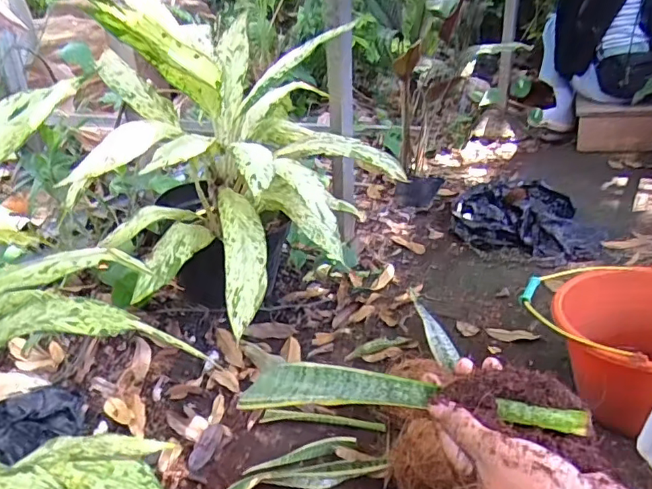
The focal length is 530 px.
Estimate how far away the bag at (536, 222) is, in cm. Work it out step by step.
Edges: (453, 203), (603, 237)
Physical size ≈ 43.6 cm
Apparent size = sqrt((603 - 453)^2 + (237 - 203)^2) = 154 px
Depth = focal length * physical size / apparent size = 530 * 43.6 / 154 = 150.1 cm
